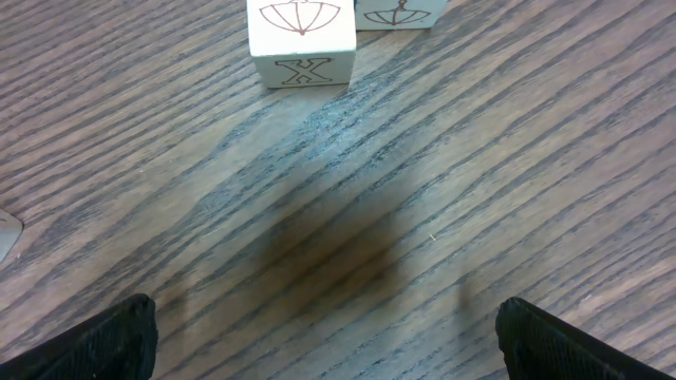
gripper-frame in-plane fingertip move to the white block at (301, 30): 0.9 cm left, then 7.2 cm up
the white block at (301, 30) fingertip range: 7.9 cm
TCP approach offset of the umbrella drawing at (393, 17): 5.7 cm
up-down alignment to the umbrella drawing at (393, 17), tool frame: 7.6 cm up
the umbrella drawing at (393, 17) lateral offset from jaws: 1.9 cm right
